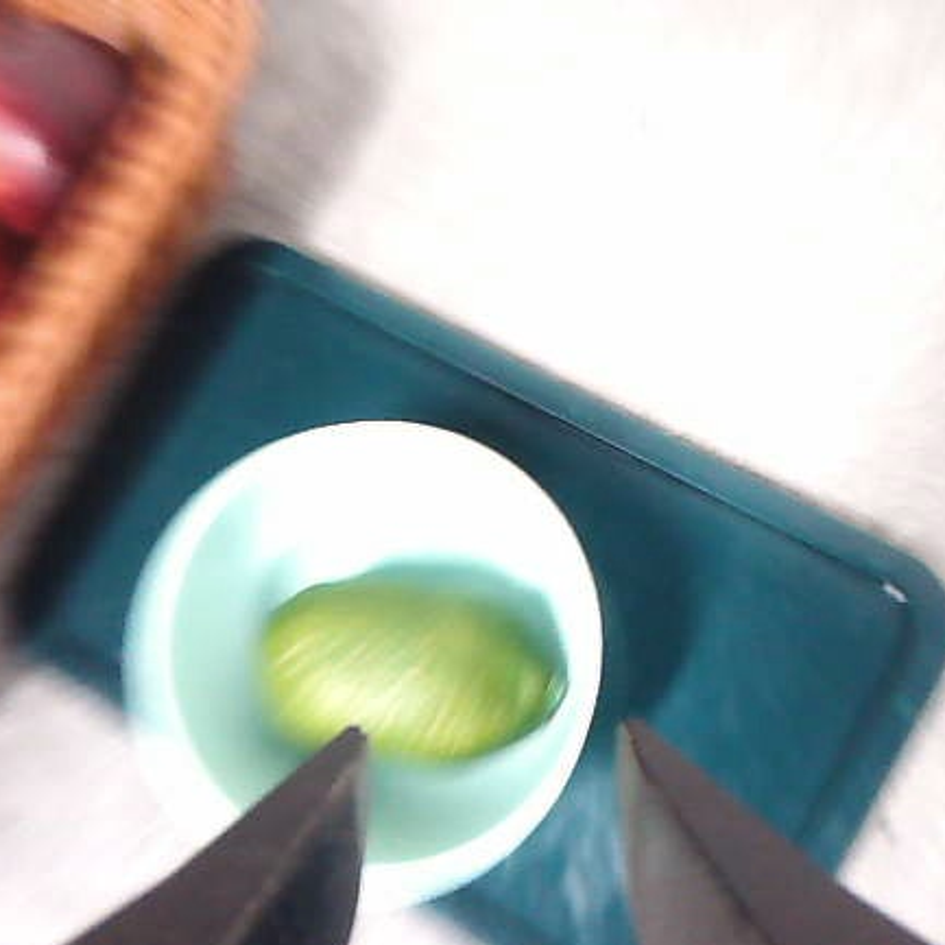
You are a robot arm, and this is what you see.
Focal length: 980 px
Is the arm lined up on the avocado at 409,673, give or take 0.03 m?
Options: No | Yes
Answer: No
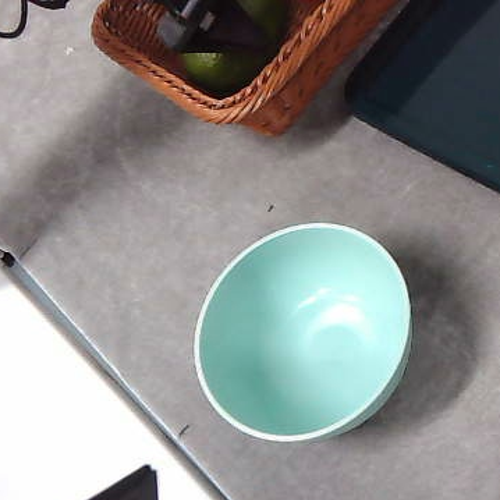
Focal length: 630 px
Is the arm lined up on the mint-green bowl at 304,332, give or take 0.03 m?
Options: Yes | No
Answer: No
